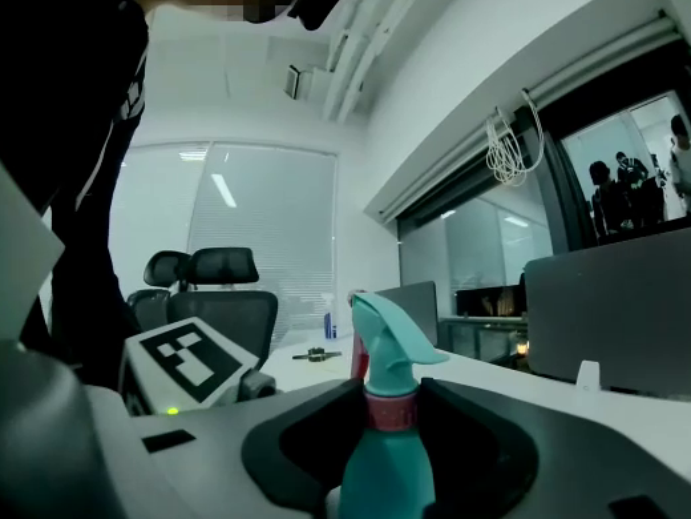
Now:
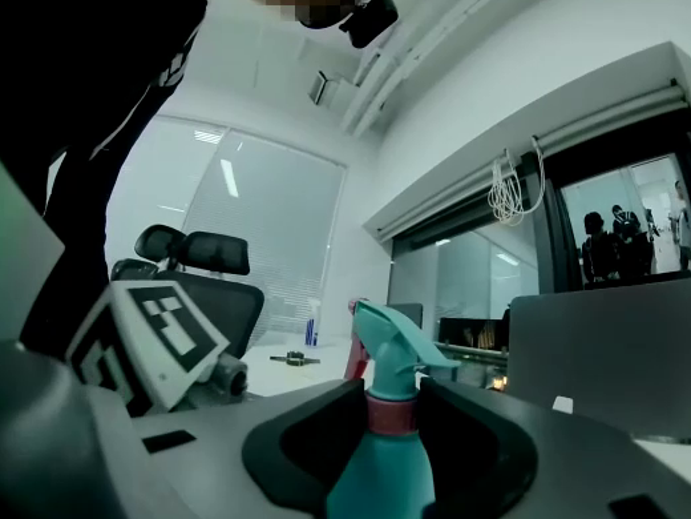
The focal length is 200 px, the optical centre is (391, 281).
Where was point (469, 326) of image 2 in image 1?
[487, 295]
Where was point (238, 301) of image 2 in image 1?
[253, 309]
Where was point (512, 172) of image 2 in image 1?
[507, 130]
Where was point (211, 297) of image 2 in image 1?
[226, 310]
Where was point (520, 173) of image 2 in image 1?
[516, 130]
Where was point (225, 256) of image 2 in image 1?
[232, 267]
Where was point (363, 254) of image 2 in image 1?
[369, 240]
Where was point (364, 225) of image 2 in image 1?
[365, 210]
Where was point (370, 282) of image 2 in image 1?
[380, 267]
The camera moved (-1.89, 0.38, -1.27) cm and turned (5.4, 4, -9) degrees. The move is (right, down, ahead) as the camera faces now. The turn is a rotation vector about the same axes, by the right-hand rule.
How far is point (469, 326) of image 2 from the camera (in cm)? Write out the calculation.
In image 1: (487, 295)
Lens distortion: small
Without the rotation = (487, 295) rotated by (-5.4, -4, 9) degrees = (467, 327)
Shift in x = 467 - 469 = -2 px, too small to triangulate
Estimated depth ≈ 148.3 cm
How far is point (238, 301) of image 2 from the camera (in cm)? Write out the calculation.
In image 1: (253, 309)
Lens distortion: too large to triangulate
Estimated depth ≈ 75.7 cm
